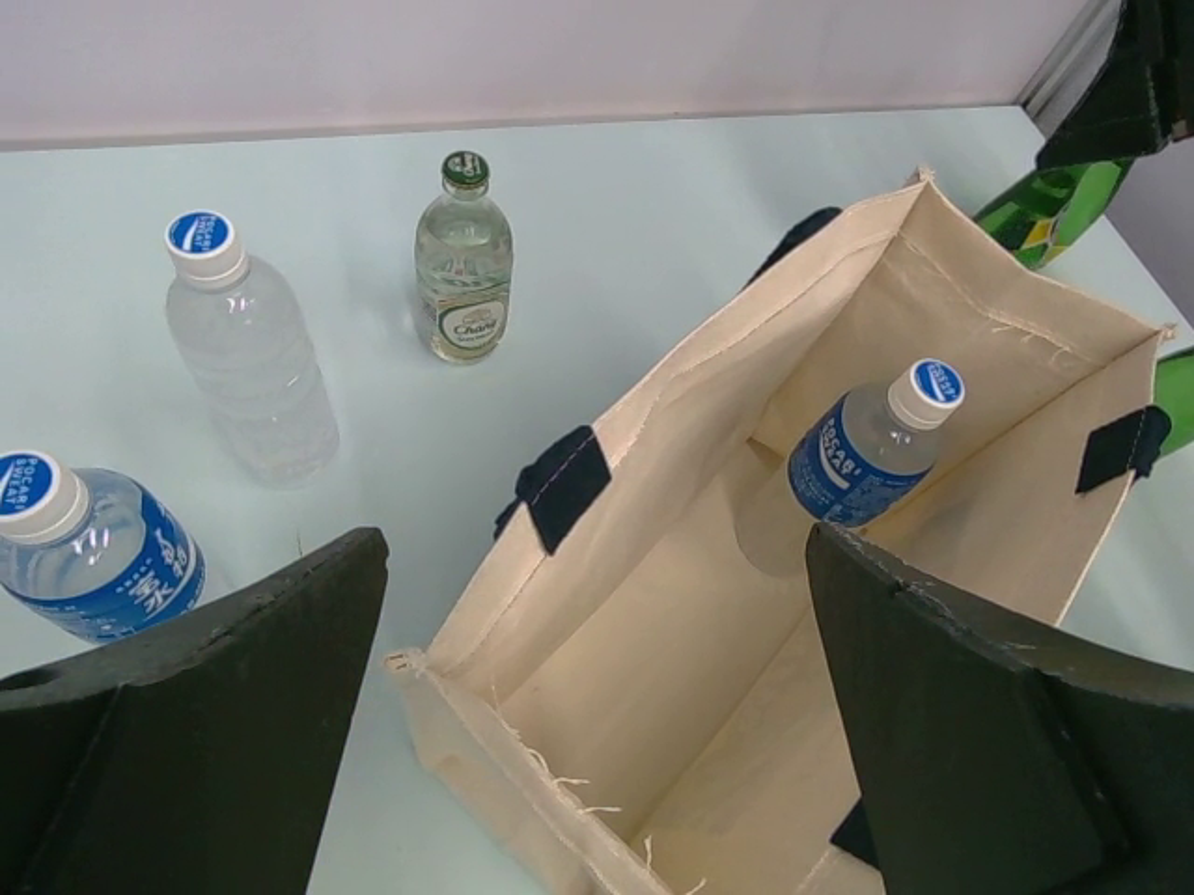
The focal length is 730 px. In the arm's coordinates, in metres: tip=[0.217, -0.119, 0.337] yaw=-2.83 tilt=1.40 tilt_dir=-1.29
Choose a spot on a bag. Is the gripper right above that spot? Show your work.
Bag: at (620, 698)
Going straight down, the gripper lands at: (510, 750)
Offset right in the image ≈ 0.067 m
Offset up in the image ≈ 0.032 m
Image right, in the arm's axes = (cos(yaw), sin(yaw)) = (cos(-2.83), sin(-2.83)) = (-0.952, -0.307)
Image up, in the arm's axes = (-sin(yaw), cos(yaw)) = (0.307, -0.952)
Move = offset right × image right + offset up × image up = 0.067 × (-0.952, -0.307) + 0.032 × (0.307, -0.952) = (-0.054, -0.051) m
Goal = tip + move = (0.217, -0.119) + (-0.054, -0.051) = (0.163, -0.170) m
Distance to move = √((-0.054)² + (-0.051)²) = 0.074 m
Lined up (within 0.02 m)? 0.074 ≥ 0.02, so no
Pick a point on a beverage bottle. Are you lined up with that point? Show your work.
Beverage bottle: at (868, 452)
Going straight down, the gripper lands at: (510, 750)
Offset right in the image ≈ 0.170 m
Offset up in the image ≈ 0.128 m
Image right, in the arm's axes = (cos(yaw), sin(yaw)) = (cos(-2.83), sin(-2.83)) = (-0.952, -0.307)
Image up, in the arm's axes = (-sin(yaw), cos(yaw)) = (0.307, -0.952)
Move = offset right × image right + offset up × image up = 0.170 × (-0.952, -0.307) + 0.128 × (0.307, -0.952) = (-0.123, -0.174) m
Goal = tip + move = (0.217, -0.119) + (-0.123, -0.174) = (0.094, -0.293) m
Distance to move = √((-0.123)² + (-0.174)²) = 0.213 m
Lined up (within 0.02 m)? 0.213 ≥ 0.02, so no
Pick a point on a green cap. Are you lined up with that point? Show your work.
Green cap: at (467, 168)
Going straight down, the gripper lands at: (510, 750)
Offset right in the image ≈ -0.051 m
Offset up in the image ≈ 0.295 m
Image right, in the arm's axes = (cos(yaw), sin(yaw)) = (cos(-2.83), sin(-2.83)) = (-0.952, -0.307)
Image up, in the arm's axes = (-sin(yaw), cos(yaw)) = (0.307, -0.952)
Move = offset right × image right + offset up × image up = -0.051 × (-0.952, -0.307) + 0.295 × (0.307, -0.952) = (0.139, -0.265) m
Goal = tip + move = (0.217, -0.119) + (0.139, -0.265) = (0.356, -0.384) m
Distance to move = √(0.139² + (-0.265)²) = 0.299 m
Lined up (within 0.02 m)? 0.299 ≥ 0.02, so no
